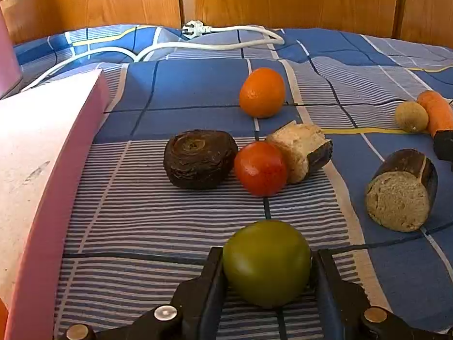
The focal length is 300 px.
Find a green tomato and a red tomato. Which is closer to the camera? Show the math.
Green tomato: pixel (266, 258), depth ≈ 9.9 cm
Red tomato: pixel (259, 164), depth ≈ 14.6 cm
Comparison: 9.9 < 14.6
Closer to the camera: green tomato
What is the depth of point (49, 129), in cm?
20.3
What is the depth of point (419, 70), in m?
0.344
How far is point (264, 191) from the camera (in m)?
0.150
